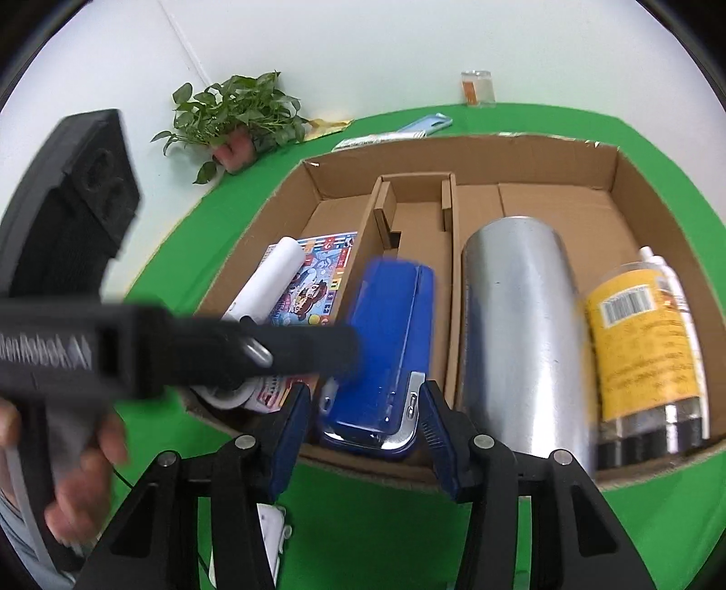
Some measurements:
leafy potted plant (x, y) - column 236, row 113
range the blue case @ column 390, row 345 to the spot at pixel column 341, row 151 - 287mm
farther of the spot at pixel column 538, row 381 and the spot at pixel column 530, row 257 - the spot at pixel column 530, row 257
